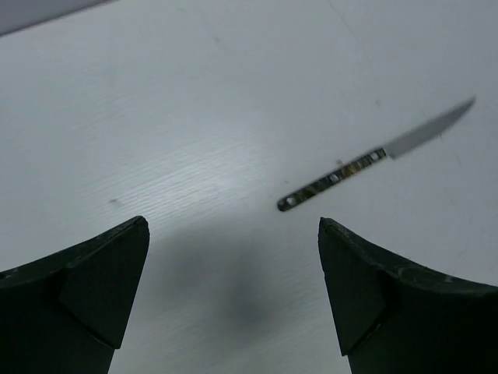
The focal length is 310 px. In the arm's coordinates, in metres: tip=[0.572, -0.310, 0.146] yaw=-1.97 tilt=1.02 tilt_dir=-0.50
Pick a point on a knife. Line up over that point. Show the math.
Knife: pixel (434, 126)
Spot straight below the gripper: (216, 226)
Offset right in the picture ≈ 0.217 m
Offset up in the picture ≈ 0.099 m
Picture right, in the arm's axes = (cos(yaw), sin(yaw)) = (cos(-1.97), sin(-1.97)) = (-0.389, -0.921)
Picture up, in the arm's axes = (-sin(yaw), cos(yaw)) = (0.921, -0.389)
Move = offset right · picture right + offset up · picture up = 0.217 · (-0.389, -0.921) + 0.099 · (0.921, -0.389) = (0.007, -0.238) m
New position = tip + move = (0.572, -0.310) + (0.007, -0.238) = (0.579, -0.548) m
Distance to move = √(0.007² + (-0.238)²) = 0.238 m
Lined up already (within 0.02 m)? 0.238 ≥ 0.02, so no
